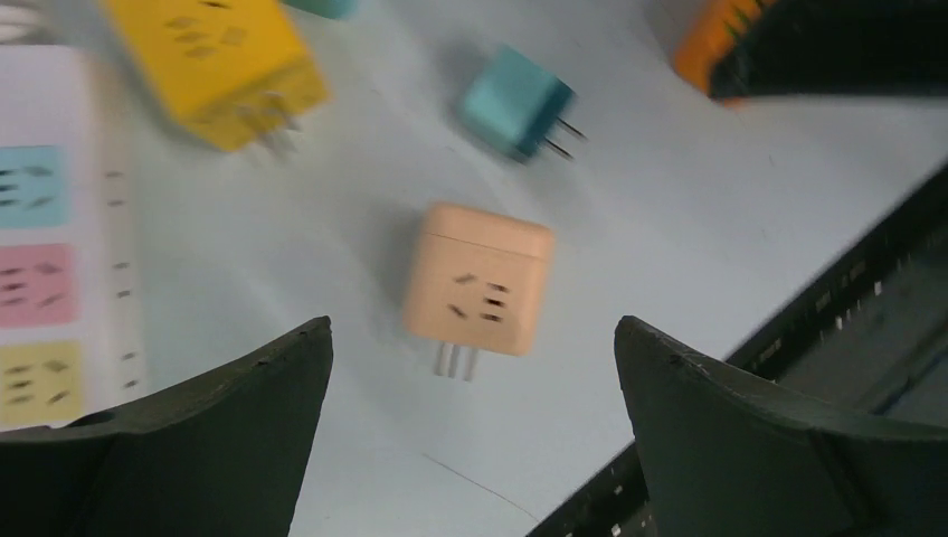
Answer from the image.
Would you say the yellow adapter is left or right of the gripper? left
Would you say the white power strip @ [70, 327] is left or right of the gripper? left
Would you say the small teal cube @ [514, 103] is left or right of the gripper? right
Range to the white power strip @ [70, 327] in millimetres? 204
I need the approach-axis distance from the fingertips to the small teal cube @ [514, 103]. [millimetres] 129
